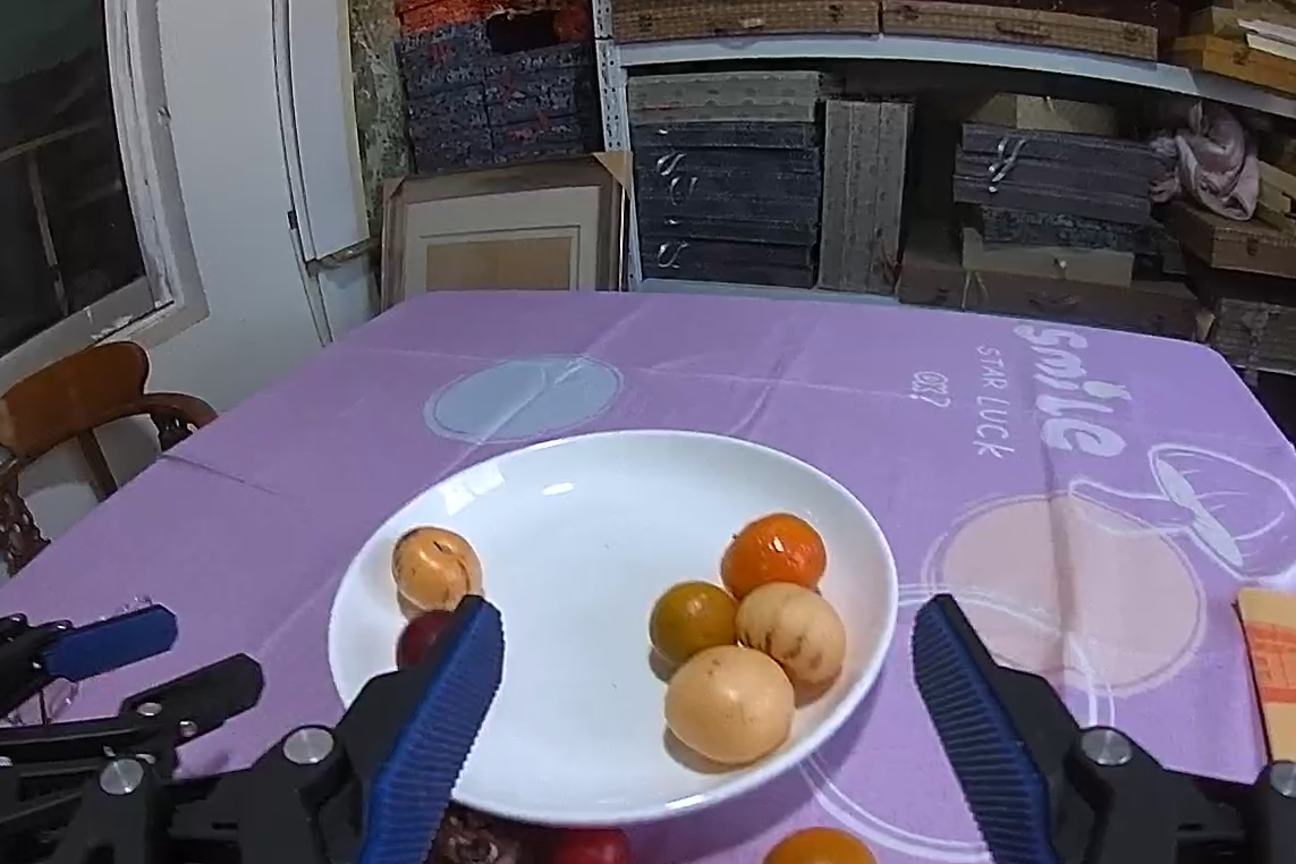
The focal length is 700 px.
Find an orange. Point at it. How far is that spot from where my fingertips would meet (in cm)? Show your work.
Where the fingertips would meet: pixel (710, 622), depth ≈ 12.9 cm
Orange: pixel (776, 551), depth ≈ 29.1 cm
Ahead = object depth − fingertip depth = 29.1 − 12.9 = 16.2 cm
Right of the fingertips ≈ 2.9 cm
Down from the fingertips ≈ 1.5 cm
Total distance = √(ahead² + right² + down²) = √(16.2² + 2.9² + 1.5²) = 16.5 cm
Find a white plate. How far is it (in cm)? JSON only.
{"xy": [581, 531], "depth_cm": 38.4}
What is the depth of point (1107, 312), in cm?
119.0
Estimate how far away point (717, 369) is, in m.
0.58
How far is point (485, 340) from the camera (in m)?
0.68
